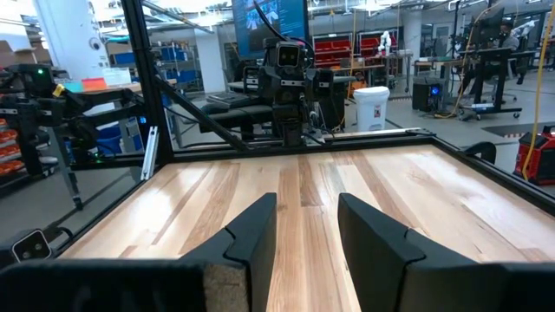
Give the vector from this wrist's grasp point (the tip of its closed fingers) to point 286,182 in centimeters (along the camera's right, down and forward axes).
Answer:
(0.0, 3.1, 43.9)

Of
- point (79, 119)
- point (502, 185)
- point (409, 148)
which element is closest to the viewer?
point (502, 185)

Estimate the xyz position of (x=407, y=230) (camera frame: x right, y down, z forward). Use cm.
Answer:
(3.3, 1.9, 7.4)

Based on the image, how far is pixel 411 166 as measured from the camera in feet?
1.850

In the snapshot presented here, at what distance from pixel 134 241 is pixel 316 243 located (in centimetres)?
26.4

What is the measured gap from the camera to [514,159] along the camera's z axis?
2.271 meters

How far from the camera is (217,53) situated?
415.6 centimetres

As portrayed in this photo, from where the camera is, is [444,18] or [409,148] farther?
[444,18]

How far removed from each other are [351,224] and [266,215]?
0.027m

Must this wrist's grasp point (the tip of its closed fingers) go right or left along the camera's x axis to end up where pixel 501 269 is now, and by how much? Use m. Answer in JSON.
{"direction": "right", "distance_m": 0.018}

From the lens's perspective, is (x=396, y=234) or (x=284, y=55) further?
(x=284, y=55)

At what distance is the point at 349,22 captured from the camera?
445.2cm

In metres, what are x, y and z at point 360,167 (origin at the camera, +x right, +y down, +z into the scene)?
(0.164, 0.022, 0.584)

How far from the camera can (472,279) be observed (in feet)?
0.135

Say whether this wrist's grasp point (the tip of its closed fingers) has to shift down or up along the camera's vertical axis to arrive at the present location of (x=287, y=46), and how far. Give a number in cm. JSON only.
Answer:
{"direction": "up", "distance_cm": 24.5}

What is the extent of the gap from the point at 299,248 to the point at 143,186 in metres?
0.403

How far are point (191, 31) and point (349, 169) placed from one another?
4318 millimetres

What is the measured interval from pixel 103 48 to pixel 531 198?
13.184 feet

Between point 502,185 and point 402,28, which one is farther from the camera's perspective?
point 402,28

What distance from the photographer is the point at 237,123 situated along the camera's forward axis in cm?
136.0

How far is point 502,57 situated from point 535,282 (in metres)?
4.830

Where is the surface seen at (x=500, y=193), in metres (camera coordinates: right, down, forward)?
(0.340, 0.057, 0.431)

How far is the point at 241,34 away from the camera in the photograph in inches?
60.78

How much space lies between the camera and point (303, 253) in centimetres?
35.1

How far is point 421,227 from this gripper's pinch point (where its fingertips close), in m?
0.331

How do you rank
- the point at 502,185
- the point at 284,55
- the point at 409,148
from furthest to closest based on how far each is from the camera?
the point at 409,148 > the point at 284,55 > the point at 502,185

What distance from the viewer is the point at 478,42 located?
12.291 feet
